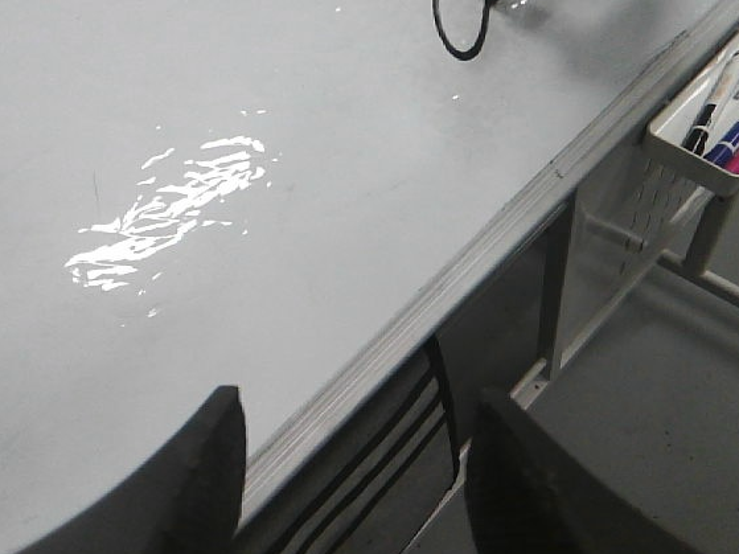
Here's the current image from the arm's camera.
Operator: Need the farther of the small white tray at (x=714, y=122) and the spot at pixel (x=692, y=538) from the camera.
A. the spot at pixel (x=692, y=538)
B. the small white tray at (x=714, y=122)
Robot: A
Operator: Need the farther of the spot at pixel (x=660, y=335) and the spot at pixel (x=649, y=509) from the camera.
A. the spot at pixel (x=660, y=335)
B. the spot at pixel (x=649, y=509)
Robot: A
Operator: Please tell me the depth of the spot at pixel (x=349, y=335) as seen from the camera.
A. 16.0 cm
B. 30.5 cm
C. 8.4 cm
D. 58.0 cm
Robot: B
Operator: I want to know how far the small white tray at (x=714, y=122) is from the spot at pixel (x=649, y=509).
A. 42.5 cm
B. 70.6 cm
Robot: B
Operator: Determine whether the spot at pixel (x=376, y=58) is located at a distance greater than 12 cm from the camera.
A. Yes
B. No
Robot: A
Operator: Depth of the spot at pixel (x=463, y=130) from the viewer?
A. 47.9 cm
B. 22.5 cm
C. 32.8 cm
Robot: C
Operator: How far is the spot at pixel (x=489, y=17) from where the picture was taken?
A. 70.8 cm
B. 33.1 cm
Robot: B
